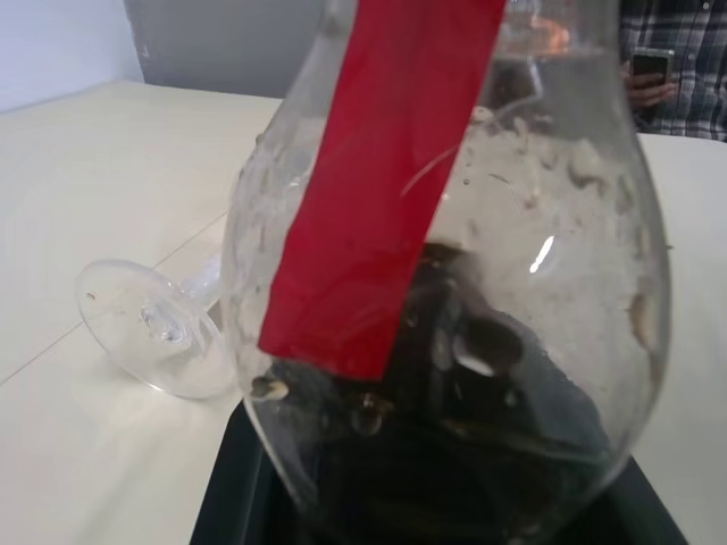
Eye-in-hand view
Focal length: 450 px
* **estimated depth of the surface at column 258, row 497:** 2.4 in.
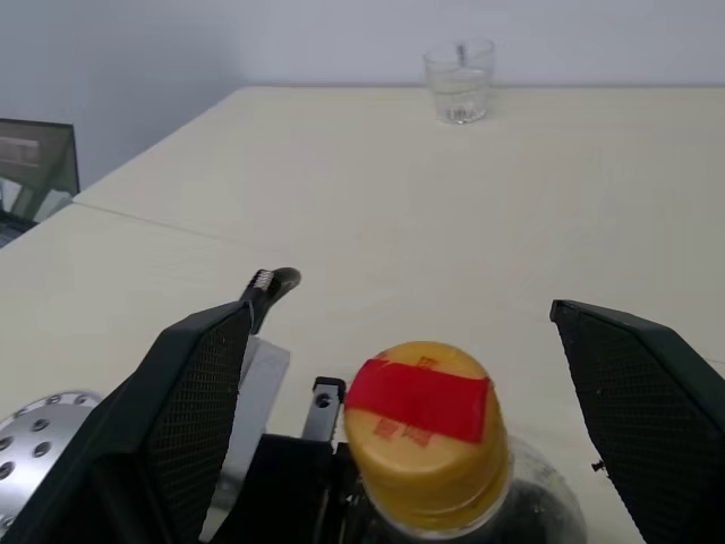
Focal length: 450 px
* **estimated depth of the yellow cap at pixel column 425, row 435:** 3.4 in.
